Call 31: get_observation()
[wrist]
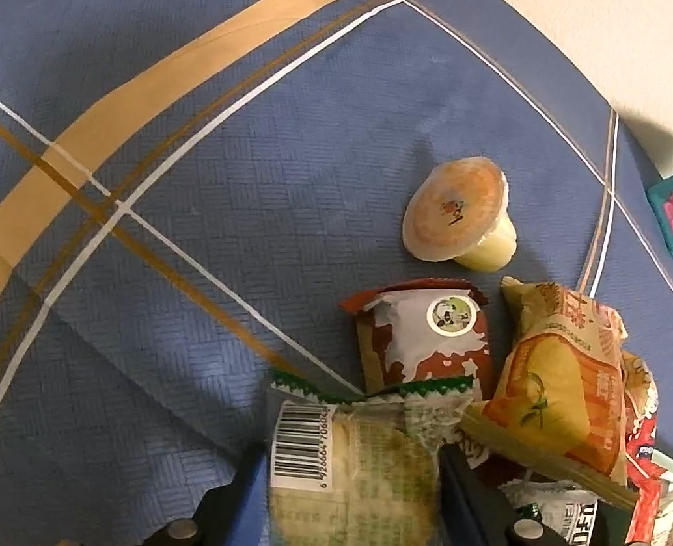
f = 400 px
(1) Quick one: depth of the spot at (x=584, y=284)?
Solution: The camera's distance to the spot at (x=584, y=284) comes out to 19.7 cm.
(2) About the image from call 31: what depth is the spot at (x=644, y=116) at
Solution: Measured from the camera, the spot at (x=644, y=116) is 30.0 cm away.
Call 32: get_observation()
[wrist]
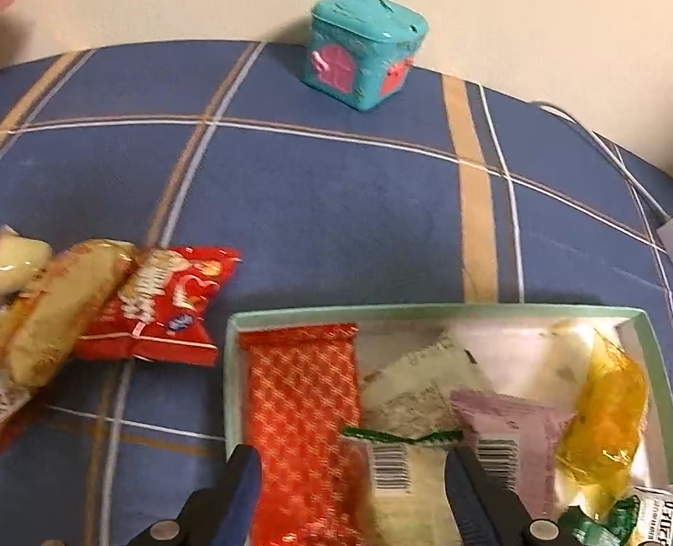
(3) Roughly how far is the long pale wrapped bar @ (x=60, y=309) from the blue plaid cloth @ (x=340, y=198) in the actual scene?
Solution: The segment joining the long pale wrapped bar @ (x=60, y=309) and the blue plaid cloth @ (x=340, y=198) has a length of 18.3 cm.
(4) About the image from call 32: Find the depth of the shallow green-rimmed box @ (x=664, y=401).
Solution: From the look of it, the shallow green-rimmed box @ (x=664, y=401) is 20.8 cm from the camera.
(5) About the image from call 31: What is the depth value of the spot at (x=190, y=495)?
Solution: The camera sees the spot at (x=190, y=495) at a depth of 10.3 cm.
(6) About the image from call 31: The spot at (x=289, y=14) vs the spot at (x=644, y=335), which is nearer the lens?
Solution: Between the spot at (x=289, y=14) and the spot at (x=644, y=335), the lens is nearest to the spot at (x=289, y=14).
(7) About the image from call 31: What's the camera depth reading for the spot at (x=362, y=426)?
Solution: The camera is separated from the spot at (x=362, y=426) by 10.6 cm.
